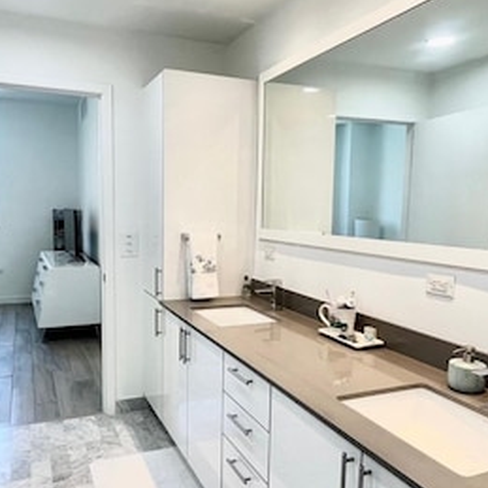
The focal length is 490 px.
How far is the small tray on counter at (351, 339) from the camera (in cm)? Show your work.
Opposite edges: (317, 332), (383, 343)
Real span ≈ 28.9 cm
Span in pixels = √((383 - 317)² + (343 - 332)²) = 67 px
Distance = focal length × real span / span in pixels = 490 × 28.9 / 67 = 211.4 cm
